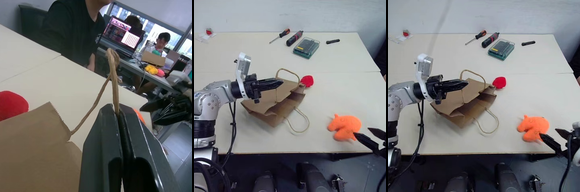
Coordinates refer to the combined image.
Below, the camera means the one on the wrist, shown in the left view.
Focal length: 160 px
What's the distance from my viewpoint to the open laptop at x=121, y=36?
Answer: 1.466 m
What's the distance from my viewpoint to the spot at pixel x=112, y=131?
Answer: 0.066 m
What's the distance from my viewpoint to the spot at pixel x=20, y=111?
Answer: 0.295 m
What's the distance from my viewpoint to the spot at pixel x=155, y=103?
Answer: 0.395 m
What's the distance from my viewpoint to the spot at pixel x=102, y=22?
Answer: 1.001 m
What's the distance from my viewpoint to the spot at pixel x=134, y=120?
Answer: 0.073 m
